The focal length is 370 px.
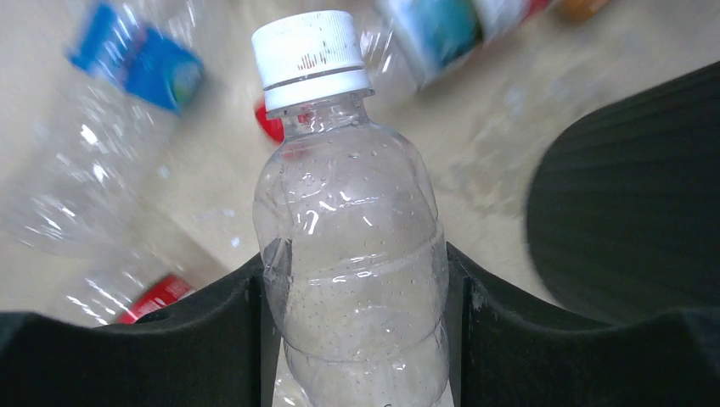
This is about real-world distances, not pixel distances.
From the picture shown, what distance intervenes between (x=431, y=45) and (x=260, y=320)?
173 millimetres

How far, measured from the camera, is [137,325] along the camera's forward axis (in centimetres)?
6.7

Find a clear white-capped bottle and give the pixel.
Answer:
(348, 220)

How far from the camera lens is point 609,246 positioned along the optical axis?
18.3 centimetres

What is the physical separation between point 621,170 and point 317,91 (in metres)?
0.165

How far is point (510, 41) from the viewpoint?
275 mm

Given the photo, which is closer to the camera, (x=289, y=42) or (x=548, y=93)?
(x=289, y=42)

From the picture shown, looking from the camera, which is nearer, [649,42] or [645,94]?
[645,94]

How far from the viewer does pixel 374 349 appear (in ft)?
0.347

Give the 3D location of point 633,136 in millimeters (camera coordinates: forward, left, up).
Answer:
(186, -137, 37)

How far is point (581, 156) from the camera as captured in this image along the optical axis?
22.7 centimetres

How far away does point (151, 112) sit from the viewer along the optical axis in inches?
10.15

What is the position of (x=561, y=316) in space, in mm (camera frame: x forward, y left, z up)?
(73, -39, -22)

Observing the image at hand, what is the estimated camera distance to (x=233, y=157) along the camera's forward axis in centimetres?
26.5

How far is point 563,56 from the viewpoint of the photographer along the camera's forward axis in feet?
0.915

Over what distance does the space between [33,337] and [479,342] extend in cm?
8.6

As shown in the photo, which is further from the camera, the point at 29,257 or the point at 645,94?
the point at 29,257

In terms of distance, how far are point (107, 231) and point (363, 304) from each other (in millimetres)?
245
